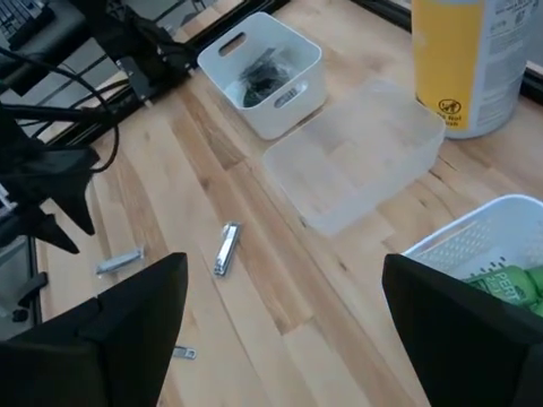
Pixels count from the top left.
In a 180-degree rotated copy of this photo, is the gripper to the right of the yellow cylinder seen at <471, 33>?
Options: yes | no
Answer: yes
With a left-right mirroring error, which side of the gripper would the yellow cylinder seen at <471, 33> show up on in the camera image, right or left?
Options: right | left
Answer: left
